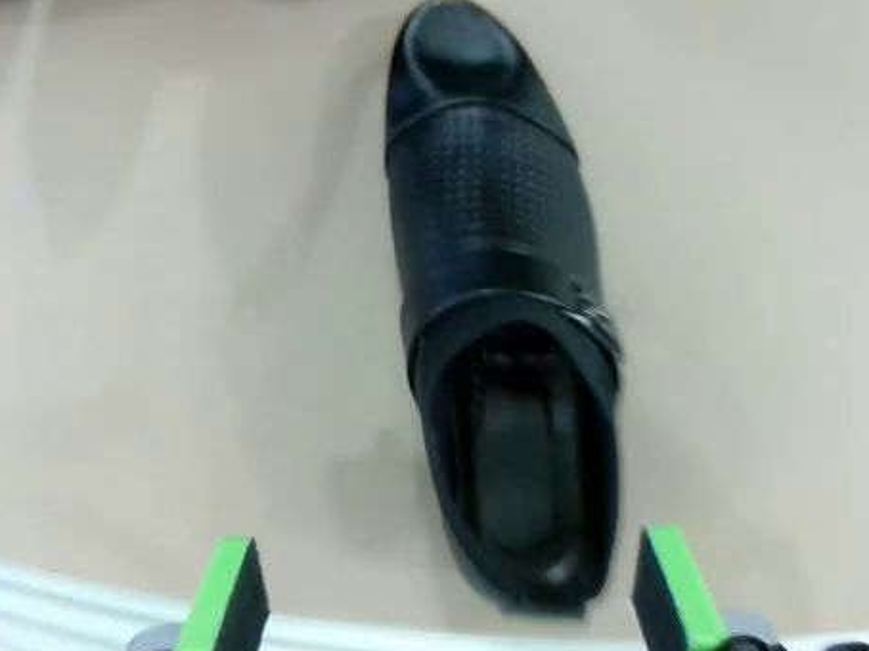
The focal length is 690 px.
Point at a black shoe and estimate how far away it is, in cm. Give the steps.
Location: (498, 395)
Endpoints: (401, 322), (601, 292)
Size in the image = √((601 − 401)² + (322 − 292)²) = 202 px
Actual size ≈ 7.7 cm
Depth = focal length × actual size ÷ size in the image = 690 × 7.7 ÷ 202 = 26.3 cm
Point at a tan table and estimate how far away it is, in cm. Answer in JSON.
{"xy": [824, 163], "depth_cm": 31.3}
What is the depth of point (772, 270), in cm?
31.5
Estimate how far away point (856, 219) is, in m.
0.313
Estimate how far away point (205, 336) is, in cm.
32.5
